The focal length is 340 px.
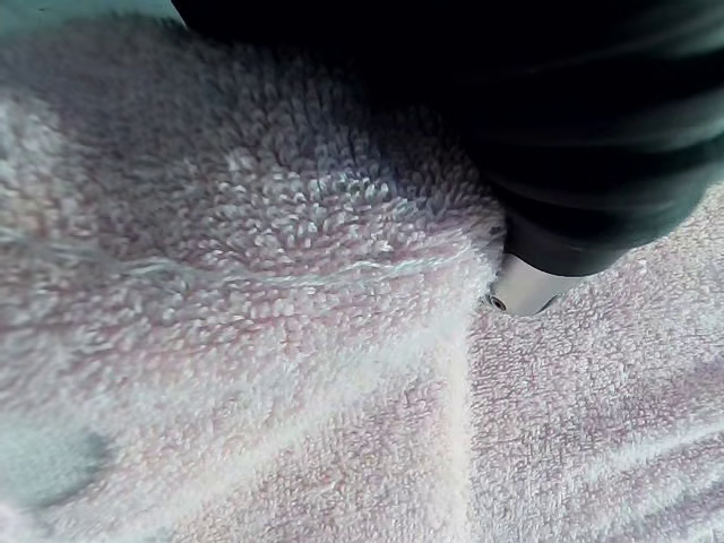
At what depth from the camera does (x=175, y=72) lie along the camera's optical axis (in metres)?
0.071

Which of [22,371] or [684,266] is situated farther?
[684,266]

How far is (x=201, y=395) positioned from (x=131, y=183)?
51 millimetres

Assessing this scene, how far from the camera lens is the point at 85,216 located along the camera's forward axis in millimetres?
71

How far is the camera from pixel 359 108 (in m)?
0.074

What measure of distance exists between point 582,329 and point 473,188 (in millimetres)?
64

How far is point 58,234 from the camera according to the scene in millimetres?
70

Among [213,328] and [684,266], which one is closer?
[213,328]

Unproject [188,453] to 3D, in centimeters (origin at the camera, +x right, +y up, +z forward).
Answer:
(-4.8, -4.5, 9.0)

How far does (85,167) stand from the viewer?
7.0 centimetres

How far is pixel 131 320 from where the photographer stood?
7.6 cm

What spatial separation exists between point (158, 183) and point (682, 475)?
0.563ft

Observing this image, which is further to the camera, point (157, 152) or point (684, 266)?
point (684, 266)

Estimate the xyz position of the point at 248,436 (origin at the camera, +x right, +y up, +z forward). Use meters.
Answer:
(-0.033, -0.040, 0.090)

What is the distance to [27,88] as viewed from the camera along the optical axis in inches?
2.53

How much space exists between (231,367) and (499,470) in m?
0.083

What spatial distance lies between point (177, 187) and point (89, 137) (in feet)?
0.060

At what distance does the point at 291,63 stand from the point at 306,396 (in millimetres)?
76

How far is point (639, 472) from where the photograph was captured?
0.354 ft

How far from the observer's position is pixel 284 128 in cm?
7.5

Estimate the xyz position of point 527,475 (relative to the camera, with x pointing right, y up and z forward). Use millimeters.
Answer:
(47, -59, 104)
